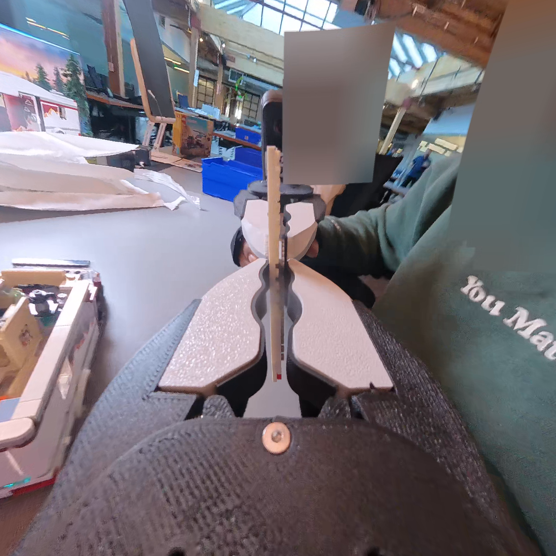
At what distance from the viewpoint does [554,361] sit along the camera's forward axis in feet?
0.483

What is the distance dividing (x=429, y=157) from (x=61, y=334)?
19.346 ft

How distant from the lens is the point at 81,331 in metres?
0.164

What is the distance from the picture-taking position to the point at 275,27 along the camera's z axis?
4.853m

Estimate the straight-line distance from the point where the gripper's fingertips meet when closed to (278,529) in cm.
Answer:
11.7

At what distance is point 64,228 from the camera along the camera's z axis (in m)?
0.348

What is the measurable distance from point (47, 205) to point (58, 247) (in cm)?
11.2

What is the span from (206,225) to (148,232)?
121 mm

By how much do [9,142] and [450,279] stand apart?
57.9cm

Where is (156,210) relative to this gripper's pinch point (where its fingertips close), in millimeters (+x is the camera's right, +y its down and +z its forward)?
(-252, -130, 341)

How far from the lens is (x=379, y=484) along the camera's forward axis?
0.143ft

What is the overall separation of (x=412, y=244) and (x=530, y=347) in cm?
19.1

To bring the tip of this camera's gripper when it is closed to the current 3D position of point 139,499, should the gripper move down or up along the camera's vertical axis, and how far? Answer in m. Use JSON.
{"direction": "down", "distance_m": 0.048}

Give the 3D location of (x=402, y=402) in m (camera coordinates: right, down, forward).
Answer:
(0.032, 0.032, 0.060)

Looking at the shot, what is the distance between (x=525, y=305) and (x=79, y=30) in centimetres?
641.8

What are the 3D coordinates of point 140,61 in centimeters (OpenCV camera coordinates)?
(-47.4, -74.5, 80.2)

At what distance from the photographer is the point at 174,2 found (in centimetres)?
482.6

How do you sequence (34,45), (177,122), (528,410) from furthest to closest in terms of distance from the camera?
(177,122) > (34,45) > (528,410)

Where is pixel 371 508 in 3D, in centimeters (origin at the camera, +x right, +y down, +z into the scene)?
(1.6, 4.0, 4.1)

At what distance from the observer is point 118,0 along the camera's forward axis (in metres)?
3.598

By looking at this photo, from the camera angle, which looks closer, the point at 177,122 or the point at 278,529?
the point at 278,529

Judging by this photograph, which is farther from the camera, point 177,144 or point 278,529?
point 177,144

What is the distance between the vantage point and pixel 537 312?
164 millimetres

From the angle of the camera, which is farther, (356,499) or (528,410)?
(528,410)

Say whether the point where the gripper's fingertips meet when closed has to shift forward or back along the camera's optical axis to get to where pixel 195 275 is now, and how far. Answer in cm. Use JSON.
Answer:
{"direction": "forward", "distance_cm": 19.4}

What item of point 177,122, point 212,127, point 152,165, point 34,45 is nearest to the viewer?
point 34,45

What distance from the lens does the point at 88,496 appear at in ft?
0.136
